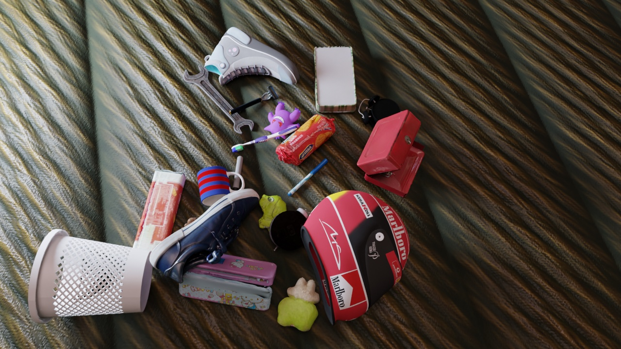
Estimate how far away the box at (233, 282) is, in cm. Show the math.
Endpoints: (183, 276), (272, 291)
True span ~ 20.8 cm
Span in the image = sqrt((272 - 183)**2 + (291 - 276)**2) = 90 px
Focal length ~ 450 px
Distance = focal length * true span / span in the image = 450 * 20.8 / 90 = 104.0 cm
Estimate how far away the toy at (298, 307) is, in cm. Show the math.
Endpoints: (302, 277), (302, 331)
True span ~ 12.4 cm
Span in the image = 331 - 277 = 54 px
Distance = focal length * true span / span in the image = 450 * 12.4 / 54 = 103.3 cm
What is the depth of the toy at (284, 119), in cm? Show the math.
Endpoints: (283, 103), (271, 133)
True span ~ 8.8 cm
Span in the image = sqrt((283 - 271)**2 + (133 - 103)**2) = 32 px
Distance = focal length * true span / span in the image = 450 * 8.8 / 32 = 123.8 cm
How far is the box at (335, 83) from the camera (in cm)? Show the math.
Endpoints: (334, 46), (336, 113)
True span ~ 18.9 cm
Span in the image = sqrt((336 - 334)**2 + (113 - 46)**2) = 67 px
Distance = focal length * true span / span in the image = 450 * 18.9 / 67 = 126.9 cm
